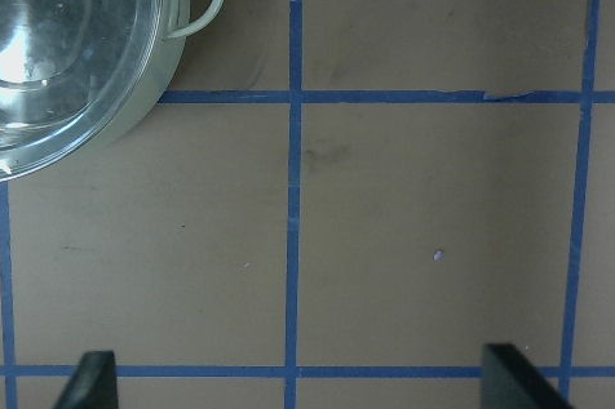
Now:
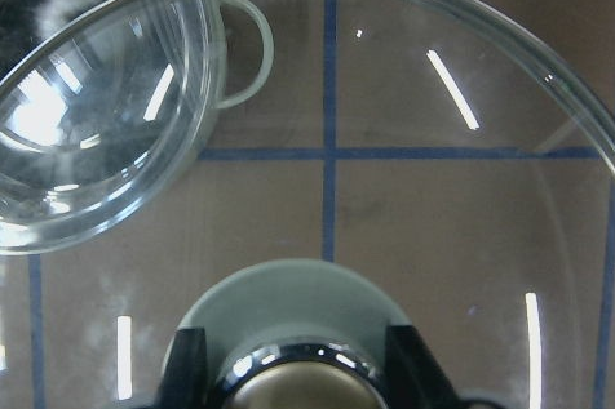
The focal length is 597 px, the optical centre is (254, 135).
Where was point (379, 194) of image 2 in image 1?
[345, 137]
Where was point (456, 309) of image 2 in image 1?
[422, 253]
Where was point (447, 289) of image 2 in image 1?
[413, 234]
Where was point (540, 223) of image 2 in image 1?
[506, 168]
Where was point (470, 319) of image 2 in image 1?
[436, 263]
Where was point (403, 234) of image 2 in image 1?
[369, 178]
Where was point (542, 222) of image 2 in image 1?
[508, 167]
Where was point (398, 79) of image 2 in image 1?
[365, 21]
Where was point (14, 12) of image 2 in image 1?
out of view
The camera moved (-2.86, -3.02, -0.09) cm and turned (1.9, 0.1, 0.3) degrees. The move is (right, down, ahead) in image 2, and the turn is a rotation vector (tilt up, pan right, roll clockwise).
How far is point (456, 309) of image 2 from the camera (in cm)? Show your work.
Match in image 1: (422, 253)
Lens distortion: small
With the camera's turn undone = (422, 253) rotated by (-1.9, -0.1, -0.3) degrees = (423, 273)
Disparity in y = 273 - 309 = -36 px
Pixels from centre = 273 - 135 = 138 px
Depth = (focal length * move down - pixels from centre * move ahead) / disparity = (597 * (-3.02) - 138 * (-0.09)) / (-36) = (-1802.94 - (-12.42)) / (-36) = -1790.52 / (-36) = 49.7 cm
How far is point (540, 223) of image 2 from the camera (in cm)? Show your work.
Match in image 1: (506, 168)
Lens distortion: small
With the camera's turn undone = (506, 168) rotated by (-1.9, -0.1, -0.3) degrees = (506, 187)
Disparity in y = 187 - 223 = -36 px
Pixels from centre = 187 - 135 = 52 px
Depth = (focal length * move down - pixels from centre * move ahead) / disparity = (597 * (-3.02) - 52 * (-0.09)) / (-36) = (-1802.94 - (-4.68)) / (-36) = -1798.26 / (-36) = 50.0 cm
